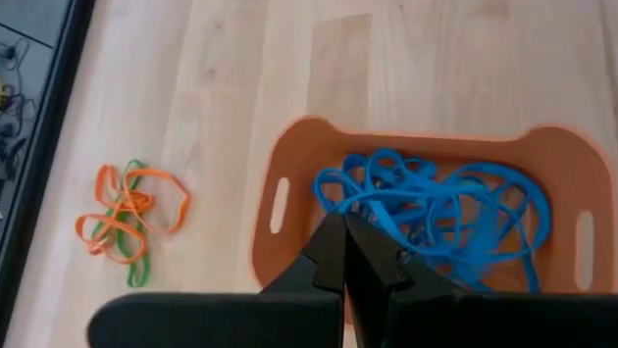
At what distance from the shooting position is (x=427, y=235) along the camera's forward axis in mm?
170

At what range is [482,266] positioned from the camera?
166 mm

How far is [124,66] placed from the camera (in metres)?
0.34

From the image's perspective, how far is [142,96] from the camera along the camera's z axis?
0.32 meters

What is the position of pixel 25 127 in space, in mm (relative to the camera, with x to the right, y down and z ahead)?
(-315, -51, 353)

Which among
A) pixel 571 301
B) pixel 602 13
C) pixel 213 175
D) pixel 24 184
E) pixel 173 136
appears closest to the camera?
pixel 571 301

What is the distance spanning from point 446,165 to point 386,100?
67mm

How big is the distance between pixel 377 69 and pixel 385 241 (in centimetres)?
18.3

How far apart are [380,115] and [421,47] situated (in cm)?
5.7

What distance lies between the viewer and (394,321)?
0.06 metres

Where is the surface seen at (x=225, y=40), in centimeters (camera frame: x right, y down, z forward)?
(-7.8, -12.5, 29.8)

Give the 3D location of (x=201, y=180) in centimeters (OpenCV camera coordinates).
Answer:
(-9.1, 0.6, 26.9)

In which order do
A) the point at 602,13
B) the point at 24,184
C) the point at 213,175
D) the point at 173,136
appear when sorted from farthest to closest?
the point at 24,184
the point at 173,136
the point at 213,175
the point at 602,13

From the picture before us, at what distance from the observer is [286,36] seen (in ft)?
0.89

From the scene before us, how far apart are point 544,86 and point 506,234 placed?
0.10 metres

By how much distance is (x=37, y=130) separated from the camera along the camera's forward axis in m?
0.35

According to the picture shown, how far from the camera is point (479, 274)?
16.8 cm

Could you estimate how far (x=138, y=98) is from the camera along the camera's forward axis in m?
0.32

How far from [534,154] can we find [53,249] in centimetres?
41.0

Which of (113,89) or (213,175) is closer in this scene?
(213,175)

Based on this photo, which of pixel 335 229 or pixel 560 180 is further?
pixel 560 180

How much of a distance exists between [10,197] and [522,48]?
0.48 m

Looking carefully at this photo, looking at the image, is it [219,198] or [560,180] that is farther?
[219,198]
